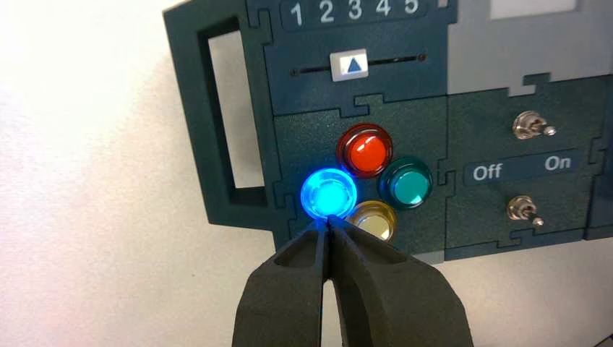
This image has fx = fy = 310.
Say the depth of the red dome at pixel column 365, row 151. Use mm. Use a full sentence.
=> The z-distance from the camera to the red dome at pixel column 365, row 151 is 171 millimeters.
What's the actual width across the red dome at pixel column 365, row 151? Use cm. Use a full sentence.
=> The red dome at pixel column 365, row 151 measures 3.0 centimeters across.
